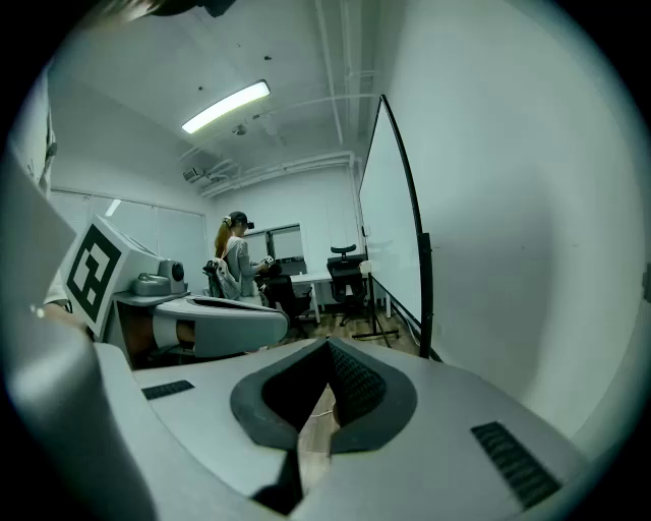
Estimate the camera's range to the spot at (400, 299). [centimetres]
70.6 cm
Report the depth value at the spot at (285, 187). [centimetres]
317.0 cm
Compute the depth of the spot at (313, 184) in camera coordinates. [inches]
120.6 in
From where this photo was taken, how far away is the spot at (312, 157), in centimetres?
265.3 cm
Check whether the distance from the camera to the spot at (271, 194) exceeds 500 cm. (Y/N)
N
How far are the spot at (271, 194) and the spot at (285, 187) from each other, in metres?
0.377 m
